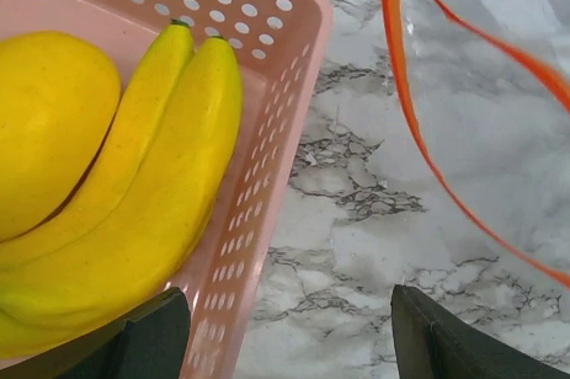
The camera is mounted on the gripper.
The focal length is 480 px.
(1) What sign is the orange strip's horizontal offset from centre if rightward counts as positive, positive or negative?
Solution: Positive.
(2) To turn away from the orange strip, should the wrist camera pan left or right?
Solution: Left.
